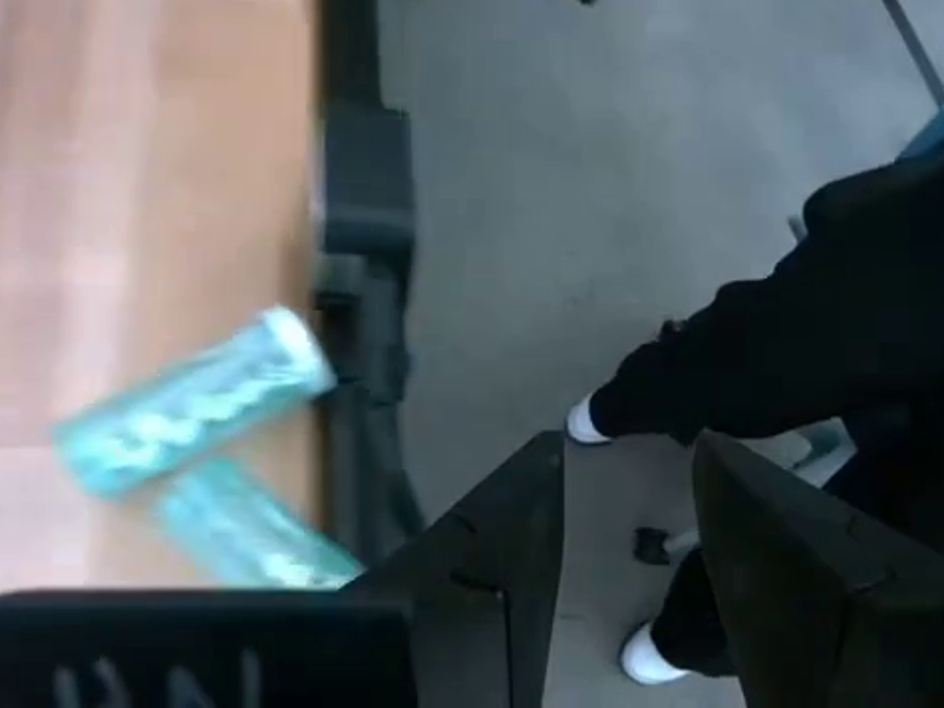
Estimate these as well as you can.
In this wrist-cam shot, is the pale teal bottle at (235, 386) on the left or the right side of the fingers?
left

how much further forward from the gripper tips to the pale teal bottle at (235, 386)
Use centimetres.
approximately 5.6 centimetres

